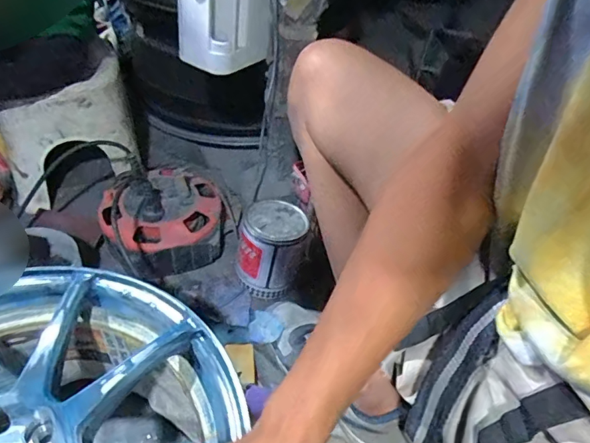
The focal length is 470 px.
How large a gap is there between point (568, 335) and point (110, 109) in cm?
75.2

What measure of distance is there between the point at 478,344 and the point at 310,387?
141 mm

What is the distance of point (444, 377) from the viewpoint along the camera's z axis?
1.316ft

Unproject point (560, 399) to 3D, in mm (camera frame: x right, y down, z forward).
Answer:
(164, 110, 292)

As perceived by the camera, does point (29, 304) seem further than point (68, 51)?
No

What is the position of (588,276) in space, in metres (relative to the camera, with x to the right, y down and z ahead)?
(0.172, 0.033, 0.282)

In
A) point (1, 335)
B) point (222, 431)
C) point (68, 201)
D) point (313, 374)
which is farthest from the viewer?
point (68, 201)

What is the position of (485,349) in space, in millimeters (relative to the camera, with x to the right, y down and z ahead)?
(147, 99, 365)

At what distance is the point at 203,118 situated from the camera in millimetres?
1052

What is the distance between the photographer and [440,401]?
0.408m

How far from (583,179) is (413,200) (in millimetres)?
108

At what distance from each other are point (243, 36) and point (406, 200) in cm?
45.0

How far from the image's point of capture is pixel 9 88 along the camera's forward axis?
702mm

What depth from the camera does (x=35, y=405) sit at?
0.412m

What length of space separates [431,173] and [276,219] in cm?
40.8

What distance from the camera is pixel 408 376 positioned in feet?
1.550

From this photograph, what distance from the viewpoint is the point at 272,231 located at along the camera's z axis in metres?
0.709

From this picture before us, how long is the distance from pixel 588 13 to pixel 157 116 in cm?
98.0

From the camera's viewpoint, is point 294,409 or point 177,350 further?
point 177,350

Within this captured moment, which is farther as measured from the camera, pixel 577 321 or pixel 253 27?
pixel 253 27

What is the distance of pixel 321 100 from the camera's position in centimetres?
51.3

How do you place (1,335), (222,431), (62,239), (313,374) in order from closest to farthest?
1. (313,374)
2. (222,431)
3. (1,335)
4. (62,239)

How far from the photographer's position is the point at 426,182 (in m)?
0.343
